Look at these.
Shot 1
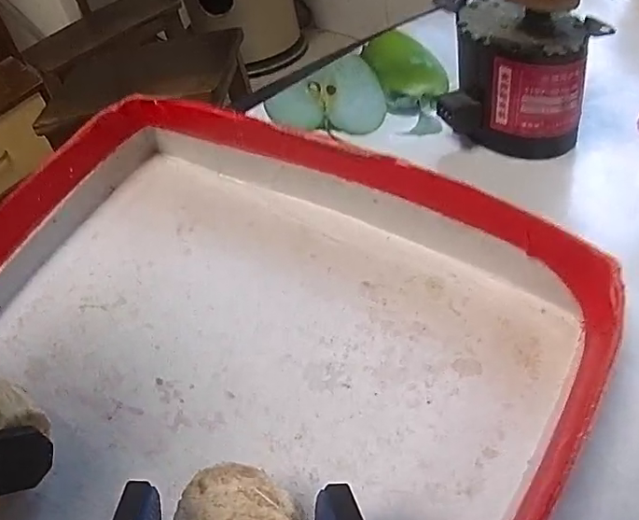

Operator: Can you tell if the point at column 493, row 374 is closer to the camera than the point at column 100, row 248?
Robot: yep
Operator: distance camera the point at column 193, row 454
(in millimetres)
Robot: 156 mm
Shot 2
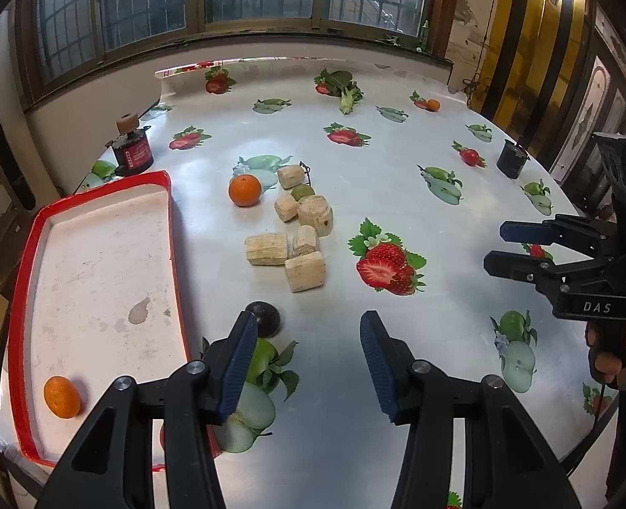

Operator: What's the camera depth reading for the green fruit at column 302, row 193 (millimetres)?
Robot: 267 mm
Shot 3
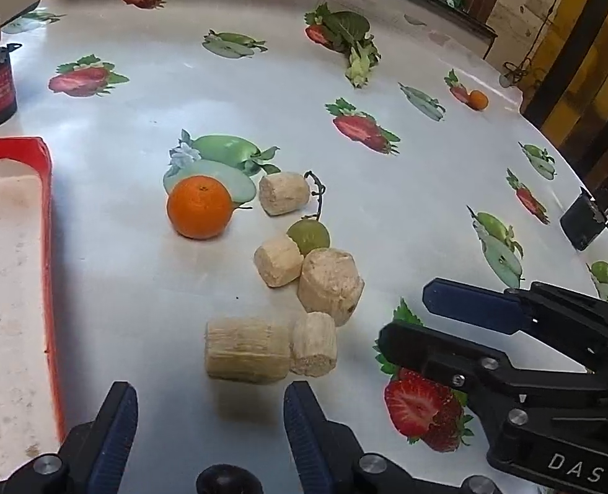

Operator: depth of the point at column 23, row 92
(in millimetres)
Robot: 252 mm
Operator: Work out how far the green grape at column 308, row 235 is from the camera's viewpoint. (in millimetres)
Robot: 216 mm
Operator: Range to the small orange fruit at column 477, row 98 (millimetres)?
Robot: 591 mm
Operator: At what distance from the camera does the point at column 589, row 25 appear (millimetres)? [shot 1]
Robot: 210 mm
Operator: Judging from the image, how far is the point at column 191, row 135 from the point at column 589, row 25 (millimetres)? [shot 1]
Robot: 175 mm
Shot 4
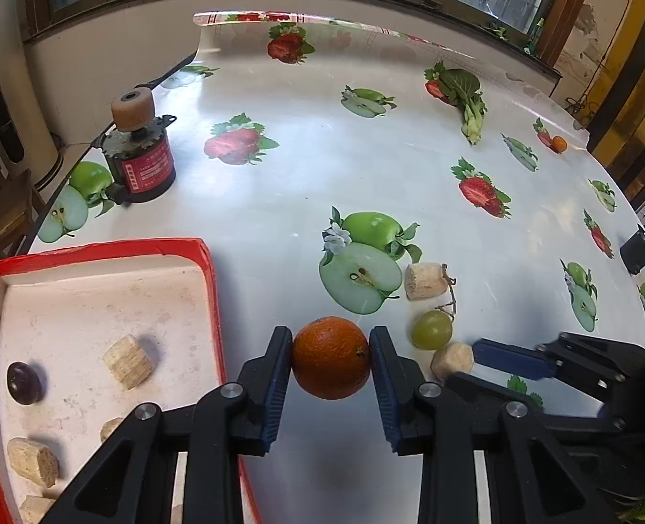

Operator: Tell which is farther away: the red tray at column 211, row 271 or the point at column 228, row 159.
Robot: the point at column 228, row 159
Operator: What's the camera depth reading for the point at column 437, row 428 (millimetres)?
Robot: 61 mm
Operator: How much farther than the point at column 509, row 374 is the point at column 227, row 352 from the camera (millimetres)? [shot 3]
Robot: 39 mm
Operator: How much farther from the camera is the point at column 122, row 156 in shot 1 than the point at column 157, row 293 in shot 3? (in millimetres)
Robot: 56 mm
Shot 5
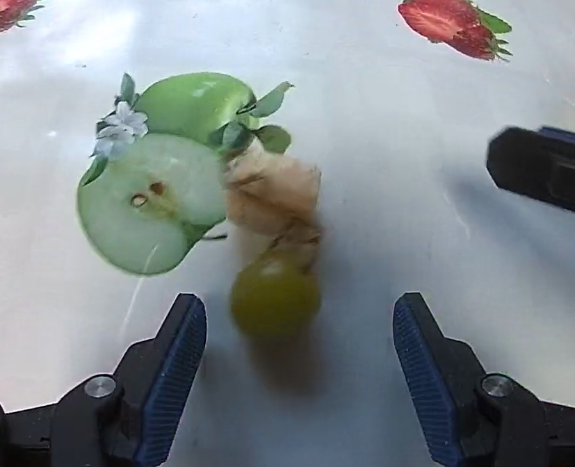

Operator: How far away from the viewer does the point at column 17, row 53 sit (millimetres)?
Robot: 175 mm
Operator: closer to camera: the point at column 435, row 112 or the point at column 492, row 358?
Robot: the point at column 492, row 358
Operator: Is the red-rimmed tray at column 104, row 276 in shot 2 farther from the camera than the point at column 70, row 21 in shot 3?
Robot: nope
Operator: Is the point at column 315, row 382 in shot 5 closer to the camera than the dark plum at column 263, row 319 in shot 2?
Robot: yep
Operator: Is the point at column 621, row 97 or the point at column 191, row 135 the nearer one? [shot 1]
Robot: the point at column 191, row 135
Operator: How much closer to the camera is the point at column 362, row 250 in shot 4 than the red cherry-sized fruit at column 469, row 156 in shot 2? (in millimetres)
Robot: 170 mm
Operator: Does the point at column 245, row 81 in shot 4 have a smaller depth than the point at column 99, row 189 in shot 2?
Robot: nope
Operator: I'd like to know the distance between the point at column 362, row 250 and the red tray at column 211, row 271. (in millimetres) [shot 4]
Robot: 113 mm
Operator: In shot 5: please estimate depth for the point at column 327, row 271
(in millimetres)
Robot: 145 mm
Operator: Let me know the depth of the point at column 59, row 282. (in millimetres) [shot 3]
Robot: 165 mm
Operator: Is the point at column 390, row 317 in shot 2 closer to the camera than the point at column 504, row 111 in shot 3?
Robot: yep
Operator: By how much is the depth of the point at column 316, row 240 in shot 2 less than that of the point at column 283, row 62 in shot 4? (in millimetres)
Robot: 148 mm
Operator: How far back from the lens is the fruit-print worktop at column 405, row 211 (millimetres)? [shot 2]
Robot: 297 mm
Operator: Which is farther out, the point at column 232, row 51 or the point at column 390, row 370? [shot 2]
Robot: the point at column 232, row 51
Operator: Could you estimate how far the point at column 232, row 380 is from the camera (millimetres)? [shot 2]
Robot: 78 mm
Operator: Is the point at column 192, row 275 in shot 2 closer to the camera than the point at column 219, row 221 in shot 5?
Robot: nope
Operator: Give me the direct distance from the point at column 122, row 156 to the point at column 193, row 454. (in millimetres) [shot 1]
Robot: 140 mm
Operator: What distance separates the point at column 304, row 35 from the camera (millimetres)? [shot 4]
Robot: 367 mm
